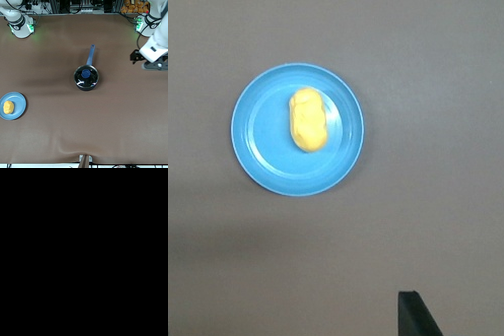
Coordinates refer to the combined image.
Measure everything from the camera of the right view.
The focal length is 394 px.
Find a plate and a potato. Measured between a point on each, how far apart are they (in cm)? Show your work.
Plate: at (267, 154), depth ≈ 60.3 cm
Potato: at (307, 120), depth ≈ 55.1 cm
Difference in the image plane ≈ 7.9 cm
Depth difference = 60.3 − 55.1 = 5.2 cm
Total distance = √(difference in the image plane² + depth difference²) = √(7.9² + 5.2²) = 9.5 cm
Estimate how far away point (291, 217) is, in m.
0.617
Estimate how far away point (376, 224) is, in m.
0.614
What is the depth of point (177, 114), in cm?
61.1
